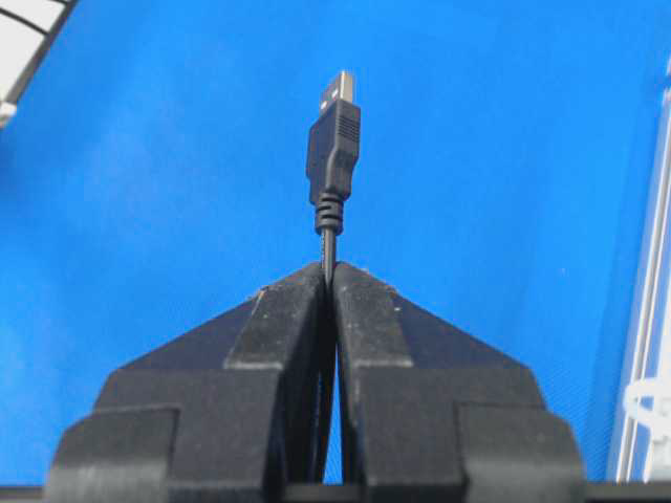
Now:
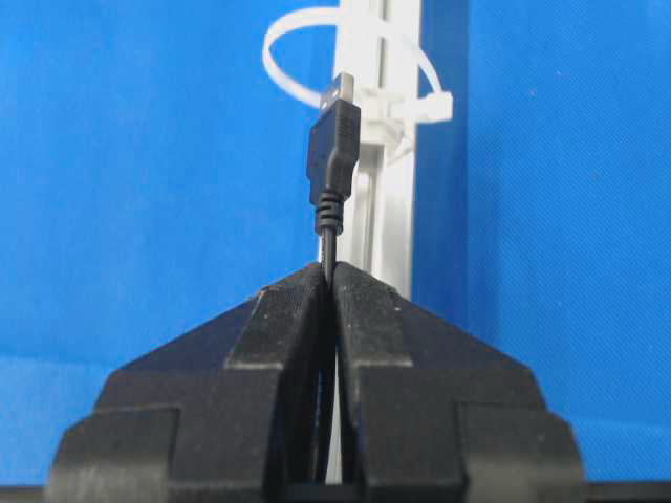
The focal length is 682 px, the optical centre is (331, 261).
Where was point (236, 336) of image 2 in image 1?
on the gripper
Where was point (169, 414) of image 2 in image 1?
on the gripper
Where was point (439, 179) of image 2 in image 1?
out of view
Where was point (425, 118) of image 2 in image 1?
out of view
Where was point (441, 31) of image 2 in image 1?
out of view
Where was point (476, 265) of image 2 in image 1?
out of view
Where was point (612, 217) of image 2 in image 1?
out of view
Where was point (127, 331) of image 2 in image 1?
out of view
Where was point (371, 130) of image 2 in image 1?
out of view
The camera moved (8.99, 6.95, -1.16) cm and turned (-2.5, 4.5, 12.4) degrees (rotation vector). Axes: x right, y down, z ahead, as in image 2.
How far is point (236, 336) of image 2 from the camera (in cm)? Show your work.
Same point in image 1: it moves with the camera, so can't triangulate
Depth ~ 9.8 cm
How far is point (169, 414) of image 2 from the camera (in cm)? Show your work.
Same point in image 1: it moves with the camera, so can't triangulate
Depth ~ 7.1 cm
